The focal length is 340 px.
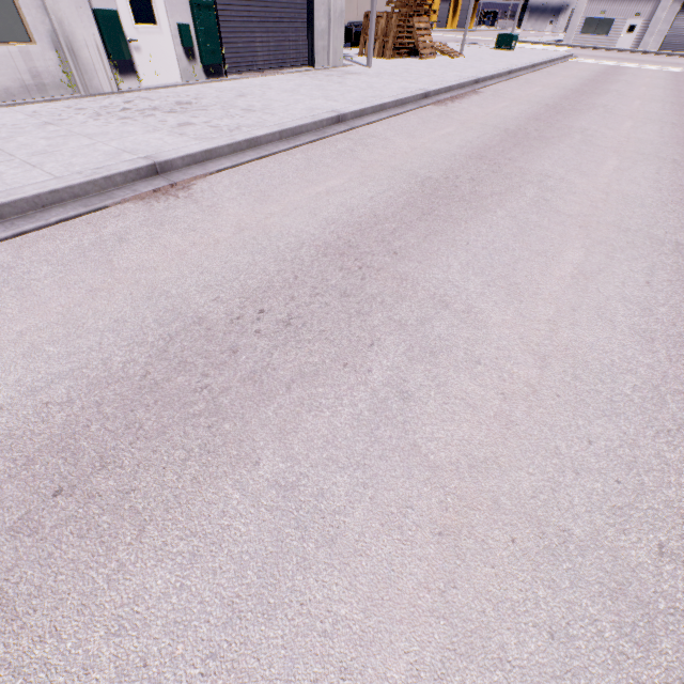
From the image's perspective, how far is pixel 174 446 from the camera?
2262 mm

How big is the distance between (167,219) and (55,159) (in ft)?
8.12

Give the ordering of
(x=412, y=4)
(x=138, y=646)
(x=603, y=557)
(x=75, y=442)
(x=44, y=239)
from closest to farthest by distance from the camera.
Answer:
(x=138, y=646) < (x=603, y=557) < (x=75, y=442) < (x=44, y=239) < (x=412, y=4)

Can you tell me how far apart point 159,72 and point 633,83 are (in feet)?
73.1

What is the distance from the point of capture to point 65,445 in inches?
88.0

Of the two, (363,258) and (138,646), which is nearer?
(138,646)

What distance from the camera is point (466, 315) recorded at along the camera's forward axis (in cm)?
338

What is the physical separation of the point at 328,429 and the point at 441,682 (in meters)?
1.37

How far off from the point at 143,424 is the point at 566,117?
14048mm

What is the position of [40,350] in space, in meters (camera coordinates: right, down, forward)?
(-2.49, 0.07, 2.82)

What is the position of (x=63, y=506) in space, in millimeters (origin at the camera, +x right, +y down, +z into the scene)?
(-1603, 945, 1970)

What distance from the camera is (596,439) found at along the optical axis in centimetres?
244

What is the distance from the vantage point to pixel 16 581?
67.3 inches

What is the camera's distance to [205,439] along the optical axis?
90.7 inches

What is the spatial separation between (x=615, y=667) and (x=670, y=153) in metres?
11.0

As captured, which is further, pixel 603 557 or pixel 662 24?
pixel 662 24

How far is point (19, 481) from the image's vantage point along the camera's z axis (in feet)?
6.75

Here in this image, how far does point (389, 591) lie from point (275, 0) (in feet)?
59.0

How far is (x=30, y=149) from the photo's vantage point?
5562 millimetres

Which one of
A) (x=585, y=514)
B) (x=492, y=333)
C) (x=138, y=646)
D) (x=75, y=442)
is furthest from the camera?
(x=492, y=333)

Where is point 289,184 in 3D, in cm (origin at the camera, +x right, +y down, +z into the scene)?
(-88, -261, 566)

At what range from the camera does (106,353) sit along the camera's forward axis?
282 cm
